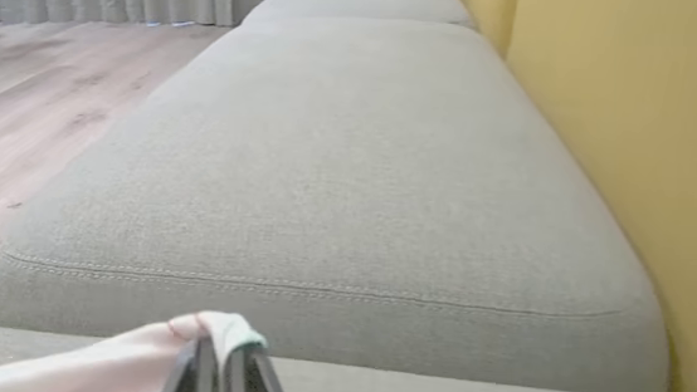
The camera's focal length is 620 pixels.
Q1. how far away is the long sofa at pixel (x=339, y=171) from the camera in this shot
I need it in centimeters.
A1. roughly 59.6 centimeters

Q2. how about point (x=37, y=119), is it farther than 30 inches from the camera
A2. yes

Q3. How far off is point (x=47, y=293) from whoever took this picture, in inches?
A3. roughly 18.4 inches

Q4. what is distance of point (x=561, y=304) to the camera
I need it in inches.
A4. roughly 19.1 inches

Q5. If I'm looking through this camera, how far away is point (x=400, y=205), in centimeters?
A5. roughly 54.9 centimeters

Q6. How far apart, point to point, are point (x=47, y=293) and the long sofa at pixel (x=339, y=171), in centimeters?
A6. roughly 28.4 centimeters

